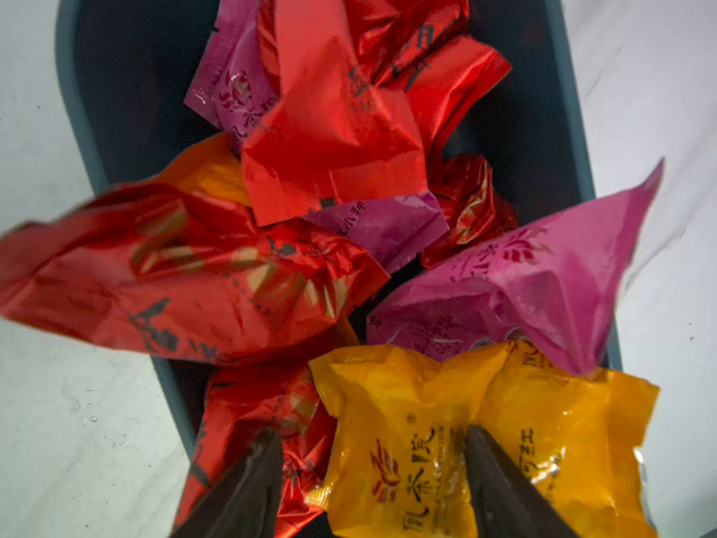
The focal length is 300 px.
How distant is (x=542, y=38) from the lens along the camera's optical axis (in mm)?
86

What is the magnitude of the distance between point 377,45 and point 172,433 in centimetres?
19.9

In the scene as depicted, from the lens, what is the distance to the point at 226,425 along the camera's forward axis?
0.085 meters

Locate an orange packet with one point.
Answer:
(399, 410)

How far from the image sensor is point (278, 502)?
0.299ft

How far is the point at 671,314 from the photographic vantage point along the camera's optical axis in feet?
0.585

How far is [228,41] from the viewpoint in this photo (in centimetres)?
9.8

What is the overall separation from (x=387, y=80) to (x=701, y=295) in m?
0.222

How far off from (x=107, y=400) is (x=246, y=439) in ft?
0.426

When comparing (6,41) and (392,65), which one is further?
(6,41)

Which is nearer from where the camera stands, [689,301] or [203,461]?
[203,461]

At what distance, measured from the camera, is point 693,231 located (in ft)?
0.565

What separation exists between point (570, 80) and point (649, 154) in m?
0.123

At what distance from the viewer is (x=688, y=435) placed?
19.0 centimetres

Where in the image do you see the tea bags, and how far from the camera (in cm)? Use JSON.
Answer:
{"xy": [328, 154], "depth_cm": 7.9}

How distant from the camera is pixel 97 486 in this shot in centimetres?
16.8

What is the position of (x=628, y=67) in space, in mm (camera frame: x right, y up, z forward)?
(141, 99, 157)

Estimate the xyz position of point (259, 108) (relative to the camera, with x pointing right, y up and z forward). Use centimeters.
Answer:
(-3.2, 4.9, 9.8)

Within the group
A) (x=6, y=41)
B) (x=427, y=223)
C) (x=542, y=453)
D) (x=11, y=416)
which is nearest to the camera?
(x=542, y=453)
